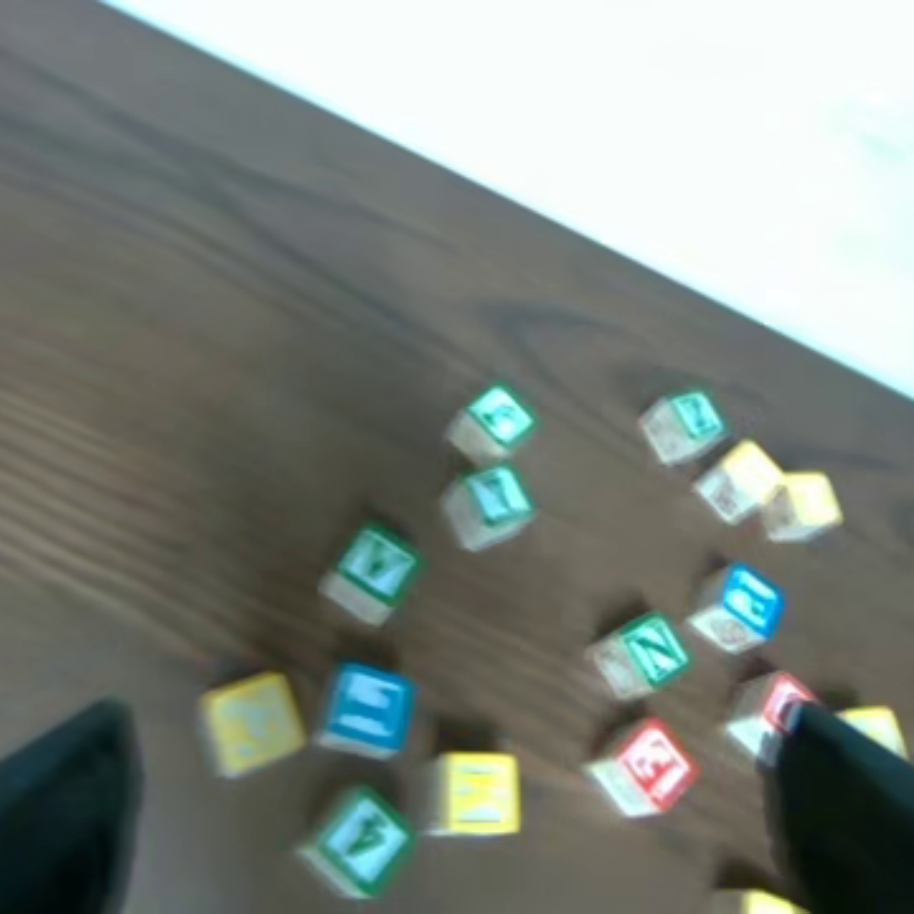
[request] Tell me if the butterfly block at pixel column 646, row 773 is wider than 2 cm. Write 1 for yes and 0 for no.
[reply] 1
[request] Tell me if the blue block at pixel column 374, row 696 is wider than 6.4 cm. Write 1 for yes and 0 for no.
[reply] 0
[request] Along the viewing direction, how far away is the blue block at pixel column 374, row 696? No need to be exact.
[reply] 34 cm
